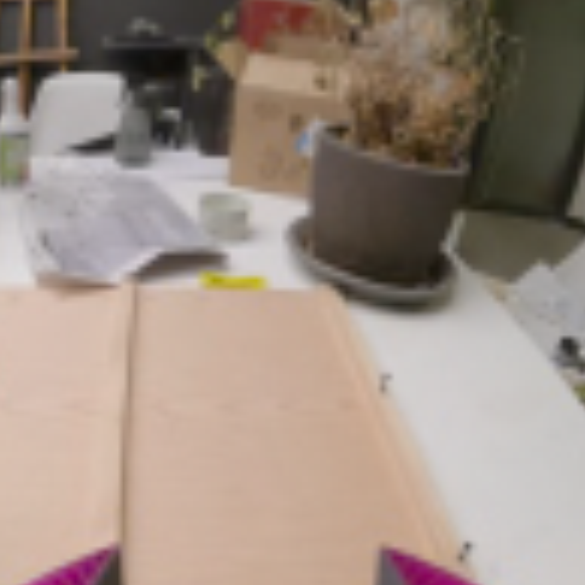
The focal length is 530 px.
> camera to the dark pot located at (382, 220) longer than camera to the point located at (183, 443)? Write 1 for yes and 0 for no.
1
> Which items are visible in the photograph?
Visible items include a potted plant, a saucer, a box, papers, a small pale cup-like container, a white chair, a yellow strip and a large light-brown panelled object.
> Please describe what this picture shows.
The picture shows a cluttered white table bearing a flat, light-brown panelled object, a dried plant in a dark pot, papers and a cardboard box, with magenta gripper tips at the lower edge.
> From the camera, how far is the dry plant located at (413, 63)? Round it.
71 centimetres.
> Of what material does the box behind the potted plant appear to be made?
It appears to be made of cardboard.
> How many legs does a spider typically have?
A spider typically has eight legs.
